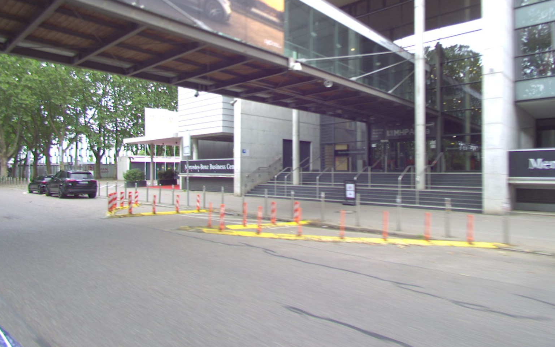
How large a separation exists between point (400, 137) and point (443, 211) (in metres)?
10.4

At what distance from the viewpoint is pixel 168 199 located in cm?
2286

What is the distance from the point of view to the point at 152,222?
37.7ft

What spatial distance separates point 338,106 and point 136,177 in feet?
80.3

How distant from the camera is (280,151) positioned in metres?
25.2

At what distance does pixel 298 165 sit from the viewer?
21.6 m

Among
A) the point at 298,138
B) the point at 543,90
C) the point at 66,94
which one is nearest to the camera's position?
the point at 543,90

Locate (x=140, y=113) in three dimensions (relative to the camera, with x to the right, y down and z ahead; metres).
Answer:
(-19.96, -8.62, 53.33)

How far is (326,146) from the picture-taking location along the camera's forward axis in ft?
92.6

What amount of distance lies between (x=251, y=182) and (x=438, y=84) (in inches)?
517

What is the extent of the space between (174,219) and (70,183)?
13792mm

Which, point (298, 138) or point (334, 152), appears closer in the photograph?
point (298, 138)

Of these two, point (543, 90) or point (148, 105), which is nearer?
point (543, 90)

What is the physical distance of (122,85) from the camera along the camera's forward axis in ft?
176

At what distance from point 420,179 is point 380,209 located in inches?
104

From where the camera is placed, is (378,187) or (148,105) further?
(148,105)

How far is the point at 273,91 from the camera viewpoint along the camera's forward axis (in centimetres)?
1505

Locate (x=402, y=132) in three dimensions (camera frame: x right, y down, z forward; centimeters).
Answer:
(838, -267, 2367)

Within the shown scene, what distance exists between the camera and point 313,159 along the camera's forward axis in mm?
27934

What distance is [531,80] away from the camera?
45.3ft

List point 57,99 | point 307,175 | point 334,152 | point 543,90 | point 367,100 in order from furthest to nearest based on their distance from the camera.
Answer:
point 57,99 → point 334,152 → point 307,175 → point 367,100 → point 543,90

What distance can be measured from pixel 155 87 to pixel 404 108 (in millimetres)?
44606

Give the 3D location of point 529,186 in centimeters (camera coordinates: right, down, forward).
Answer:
(1018, 49, 1419)
